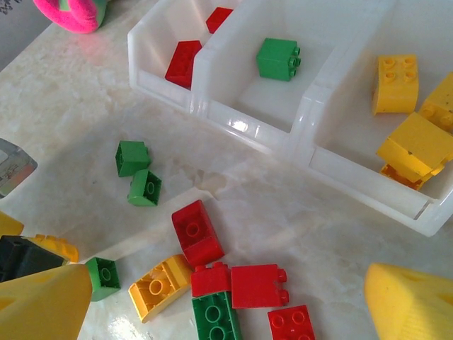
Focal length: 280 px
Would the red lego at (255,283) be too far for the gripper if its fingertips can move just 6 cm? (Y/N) Y
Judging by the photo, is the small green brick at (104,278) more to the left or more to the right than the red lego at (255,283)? Left
